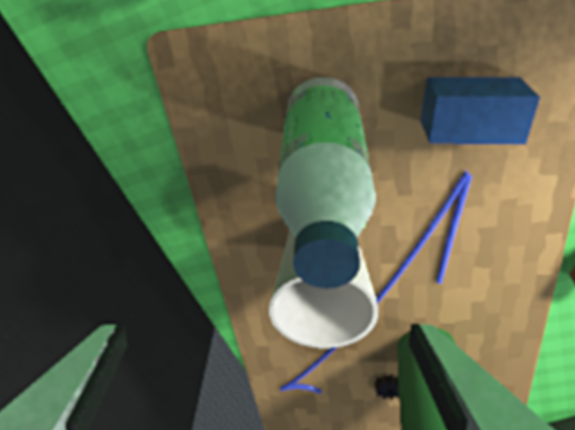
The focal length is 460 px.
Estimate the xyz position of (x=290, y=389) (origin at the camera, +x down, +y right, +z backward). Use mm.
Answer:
(200, 2, -551)

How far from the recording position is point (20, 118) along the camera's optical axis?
0.764 m

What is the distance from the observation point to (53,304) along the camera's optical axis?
0.748 m

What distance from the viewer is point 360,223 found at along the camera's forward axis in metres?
0.225

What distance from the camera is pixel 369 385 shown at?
21.19 inches

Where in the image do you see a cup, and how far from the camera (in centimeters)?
(320, 308), 37.1 centimeters

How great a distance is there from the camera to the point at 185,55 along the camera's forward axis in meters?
0.311

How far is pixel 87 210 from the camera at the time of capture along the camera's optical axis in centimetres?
87.6

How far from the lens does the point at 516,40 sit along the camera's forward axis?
0.968ft

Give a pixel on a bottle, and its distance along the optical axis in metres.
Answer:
(324, 181), 0.222 metres

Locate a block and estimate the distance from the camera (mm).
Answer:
(478, 111), 291 mm

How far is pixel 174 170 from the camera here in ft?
1.230

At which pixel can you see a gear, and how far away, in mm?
[387, 387], 520 mm
